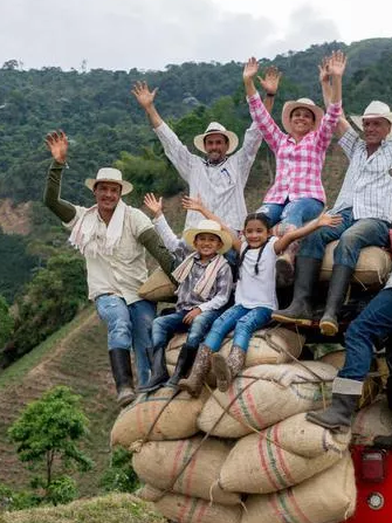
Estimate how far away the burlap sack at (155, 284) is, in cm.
669.1
